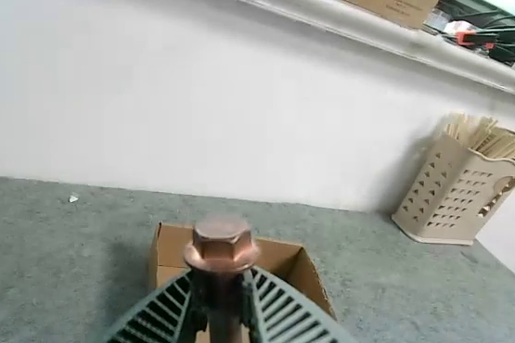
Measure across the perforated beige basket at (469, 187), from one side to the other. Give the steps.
Real size ≈ 15.2 cm
Edges: (432, 242), (481, 156)
Apparent size = √((481 − 432)² + (242 − 156)²) = 99 px
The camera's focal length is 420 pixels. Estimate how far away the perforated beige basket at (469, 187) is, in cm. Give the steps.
Distance = focal length × real size / apparent size = 420 × 15.2 / 99 = 64.5 cm
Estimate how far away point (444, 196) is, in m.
0.596
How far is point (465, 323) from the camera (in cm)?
50.3
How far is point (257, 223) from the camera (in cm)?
54.4
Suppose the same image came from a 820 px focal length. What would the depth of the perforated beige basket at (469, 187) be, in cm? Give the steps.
Distance = focal length × real size / apparent size = 820 × 15.2 / 99 = 125.9 cm
